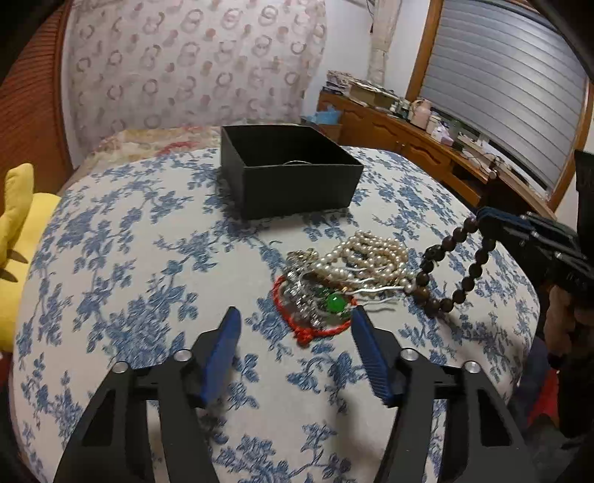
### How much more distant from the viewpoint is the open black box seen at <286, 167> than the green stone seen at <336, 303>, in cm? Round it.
3

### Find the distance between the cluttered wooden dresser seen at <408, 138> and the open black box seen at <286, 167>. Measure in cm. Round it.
150

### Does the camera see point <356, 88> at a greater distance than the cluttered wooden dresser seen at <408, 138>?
yes

